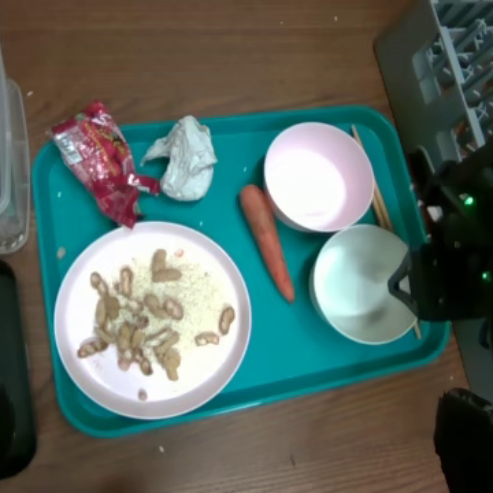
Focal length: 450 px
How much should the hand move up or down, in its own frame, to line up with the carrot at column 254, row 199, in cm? The TCP, moving up or down in the gripper frame to center on the carrot at column 254, row 199, needs to go 8.6 centimeters down.
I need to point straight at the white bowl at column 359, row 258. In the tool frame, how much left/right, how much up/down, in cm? The sideways and vertical offset from the gripper's axis to the white bowl at column 359, row 258 is 13.7 centimeters to the right and 14.0 centimeters down.
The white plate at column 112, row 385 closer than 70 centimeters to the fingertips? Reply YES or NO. YES
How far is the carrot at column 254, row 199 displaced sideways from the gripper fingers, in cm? Maybe 2.8 centimeters to the right.
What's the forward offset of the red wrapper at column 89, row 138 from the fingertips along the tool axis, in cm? Around 37.1 centimeters forward.
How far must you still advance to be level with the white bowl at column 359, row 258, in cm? That'd be 33.9 centimeters.
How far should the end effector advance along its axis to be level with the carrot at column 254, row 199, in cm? 36.5 centimeters forward.
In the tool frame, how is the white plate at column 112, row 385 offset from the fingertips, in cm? Move 10.8 centimeters to the left, 23.0 centimeters down and 24.9 centimeters forward.
